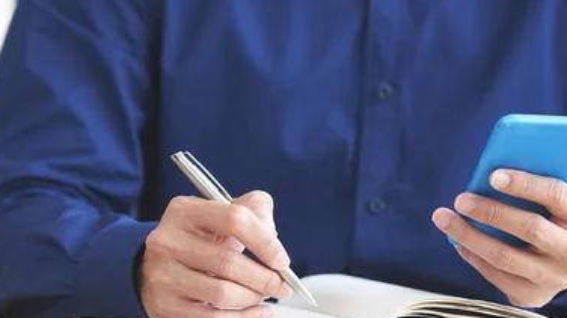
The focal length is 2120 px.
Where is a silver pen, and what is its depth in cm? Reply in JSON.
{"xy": [226, 198], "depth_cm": 115.6}
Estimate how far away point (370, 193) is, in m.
1.38
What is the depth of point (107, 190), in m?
1.36
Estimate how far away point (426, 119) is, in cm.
139.2
